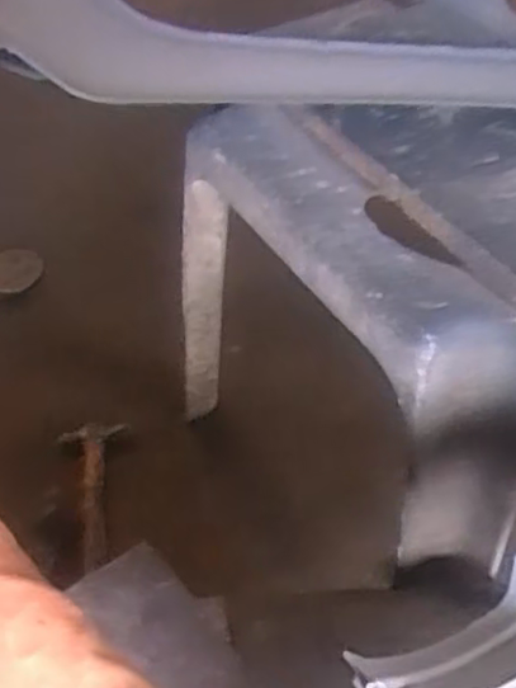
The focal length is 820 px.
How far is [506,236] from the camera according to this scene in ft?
1.60

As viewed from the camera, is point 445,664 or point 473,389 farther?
point 473,389

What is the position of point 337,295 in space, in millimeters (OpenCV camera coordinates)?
(49, -31, 510)

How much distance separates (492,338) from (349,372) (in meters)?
0.48

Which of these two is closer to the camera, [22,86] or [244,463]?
[244,463]

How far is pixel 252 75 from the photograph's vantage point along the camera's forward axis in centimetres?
58.9

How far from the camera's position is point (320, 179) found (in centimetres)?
56.0

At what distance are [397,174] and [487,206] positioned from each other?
0.200ft

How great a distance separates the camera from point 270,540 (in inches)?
32.31

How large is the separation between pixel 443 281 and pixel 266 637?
0.22 m

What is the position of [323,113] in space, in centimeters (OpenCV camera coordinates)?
(4.6, -16.1, 56.4)

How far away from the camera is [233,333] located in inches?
39.68

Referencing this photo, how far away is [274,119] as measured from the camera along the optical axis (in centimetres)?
57.6

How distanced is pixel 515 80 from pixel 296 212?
18.7 centimetres

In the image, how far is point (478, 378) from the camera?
0.47 m

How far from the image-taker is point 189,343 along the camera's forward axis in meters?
0.82

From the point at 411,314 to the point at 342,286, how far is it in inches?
1.89

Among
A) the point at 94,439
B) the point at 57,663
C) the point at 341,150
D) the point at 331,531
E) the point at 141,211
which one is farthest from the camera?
the point at 141,211

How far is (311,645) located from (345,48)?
0.43 m

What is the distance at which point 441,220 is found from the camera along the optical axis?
0.49m

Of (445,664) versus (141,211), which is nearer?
(445,664)

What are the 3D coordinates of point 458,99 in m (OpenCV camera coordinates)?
(0.138, -0.169, 0.562)

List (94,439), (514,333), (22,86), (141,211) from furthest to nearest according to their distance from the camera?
(22,86)
(141,211)
(94,439)
(514,333)
